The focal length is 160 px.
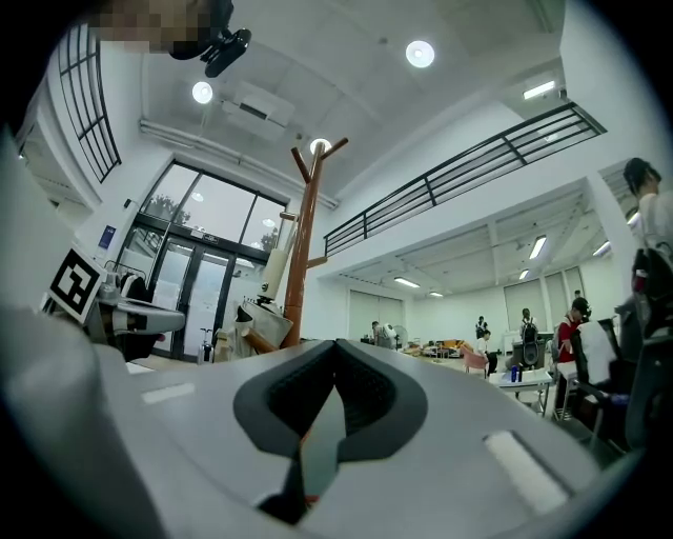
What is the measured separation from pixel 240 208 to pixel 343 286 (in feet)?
11.01

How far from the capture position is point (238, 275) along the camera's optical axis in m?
3.04

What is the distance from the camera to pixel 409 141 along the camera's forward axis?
2736 millimetres

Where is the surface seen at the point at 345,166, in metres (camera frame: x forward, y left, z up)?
(4.036, -0.233, 2.750)

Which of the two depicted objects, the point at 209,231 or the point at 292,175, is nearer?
the point at 209,231

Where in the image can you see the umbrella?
(262, 325)

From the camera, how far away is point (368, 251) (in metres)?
2.88

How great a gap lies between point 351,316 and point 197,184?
5.22m

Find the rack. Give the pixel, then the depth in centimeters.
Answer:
(300, 246), 30.2 centimeters

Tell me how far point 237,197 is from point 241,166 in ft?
2.49

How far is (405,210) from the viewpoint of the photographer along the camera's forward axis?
258.7 cm

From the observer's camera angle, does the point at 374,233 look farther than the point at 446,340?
No

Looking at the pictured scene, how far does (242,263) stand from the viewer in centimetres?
315.3

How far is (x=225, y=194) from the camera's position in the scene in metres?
3.18

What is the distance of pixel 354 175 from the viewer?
378.2 cm

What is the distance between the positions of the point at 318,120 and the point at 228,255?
368.3 cm

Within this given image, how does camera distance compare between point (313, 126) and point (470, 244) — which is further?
point (313, 126)

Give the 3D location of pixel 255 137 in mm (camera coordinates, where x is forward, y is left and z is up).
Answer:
(3086, 2059, 3204)

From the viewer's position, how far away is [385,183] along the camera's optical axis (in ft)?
10.37
